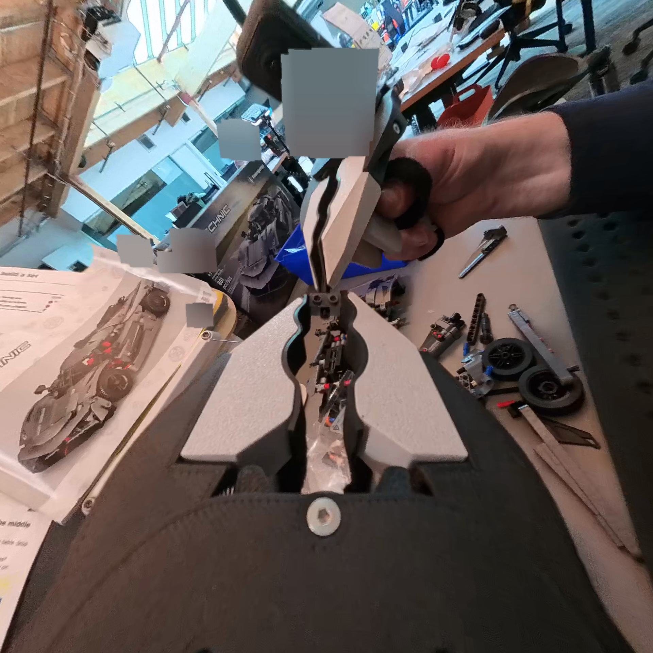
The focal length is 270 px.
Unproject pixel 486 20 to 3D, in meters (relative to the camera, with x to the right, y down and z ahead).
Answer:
(0.708, -1.355, 1.212)

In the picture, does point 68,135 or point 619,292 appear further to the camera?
point 68,135

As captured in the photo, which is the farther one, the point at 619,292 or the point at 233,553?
the point at 619,292

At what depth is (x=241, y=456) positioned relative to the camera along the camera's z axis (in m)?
0.06

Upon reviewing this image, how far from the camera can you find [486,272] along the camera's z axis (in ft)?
1.17

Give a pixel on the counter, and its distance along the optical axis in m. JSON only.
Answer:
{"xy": [424, 282], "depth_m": 0.418}

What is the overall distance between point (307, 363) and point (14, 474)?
34.8 cm

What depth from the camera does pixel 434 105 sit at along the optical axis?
2.48 meters

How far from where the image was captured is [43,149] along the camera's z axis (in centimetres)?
485.1

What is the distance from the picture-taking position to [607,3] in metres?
1.96

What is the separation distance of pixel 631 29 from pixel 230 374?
2.96 meters

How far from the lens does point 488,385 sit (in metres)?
0.26

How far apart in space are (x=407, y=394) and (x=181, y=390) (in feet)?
1.01

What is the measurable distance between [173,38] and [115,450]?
7.43m

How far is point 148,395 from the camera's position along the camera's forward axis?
0.985ft

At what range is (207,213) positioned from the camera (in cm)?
55.9

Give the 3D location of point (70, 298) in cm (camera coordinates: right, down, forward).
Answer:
(-33.3, -3.6, 35.7)

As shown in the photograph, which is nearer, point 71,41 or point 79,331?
point 79,331
